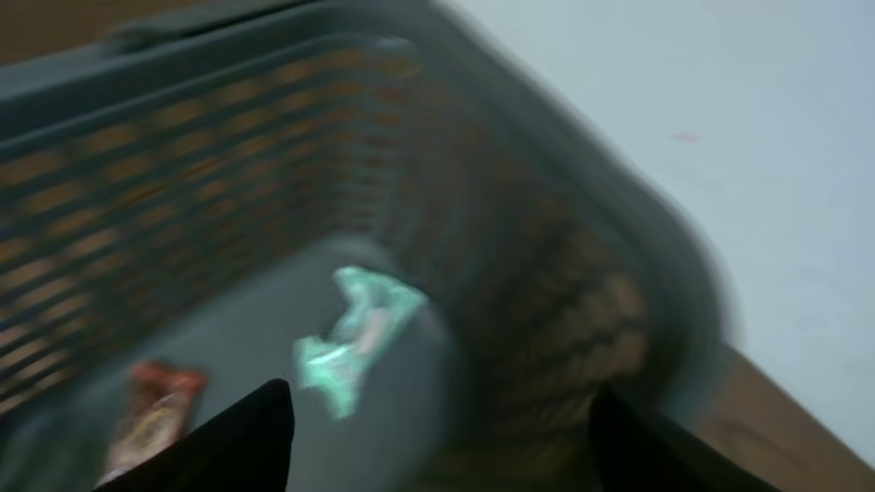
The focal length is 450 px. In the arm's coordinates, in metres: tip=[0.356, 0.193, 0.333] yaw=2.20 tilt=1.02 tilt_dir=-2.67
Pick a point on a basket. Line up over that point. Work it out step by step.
Basket: pixel (271, 142)
Going straight down, the gripper lands at: (345, 482)
Error right in the image ~ -0.084 m
Error up in the image ~ 0.201 m
Image right, in the arm's axes = (cos(yaw), sin(yaw)) = (cos(2.20), sin(2.20)) = (-0.589, 0.808)
Image up, in the arm's axes = (-sin(yaw), cos(yaw)) = (-0.808, -0.589)
Move = error right * image right + error up * image up = -0.084 * (-0.589, 0.808) + 0.201 * (-0.808, -0.589) = (-0.113, -0.186) m
New position = tip + move = (0.356, 0.193) + (-0.113, -0.186) = (0.243, 0.007) m
Distance to move = sqrt((-0.113)**2 + (-0.186)**2) = 0.218 m
Already lined up (within 0.02 m)? 0.218 >= 0.02, so no
